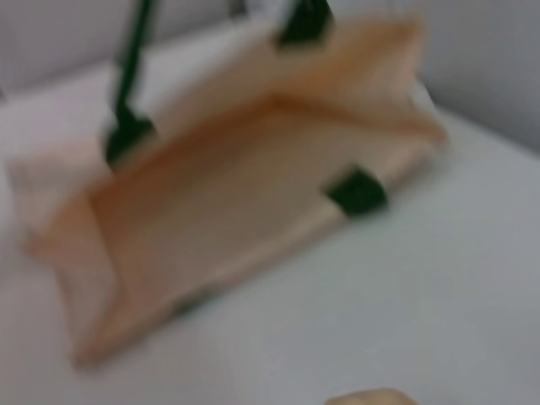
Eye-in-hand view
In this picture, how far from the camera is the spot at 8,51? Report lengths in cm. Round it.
72 cm.

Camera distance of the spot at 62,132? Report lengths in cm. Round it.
63 cm.

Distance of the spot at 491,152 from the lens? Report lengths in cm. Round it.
47 cm.

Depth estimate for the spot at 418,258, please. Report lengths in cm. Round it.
38 cm.

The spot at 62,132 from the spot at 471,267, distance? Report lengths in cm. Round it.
50 cm.

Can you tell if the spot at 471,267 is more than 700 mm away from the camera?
No.

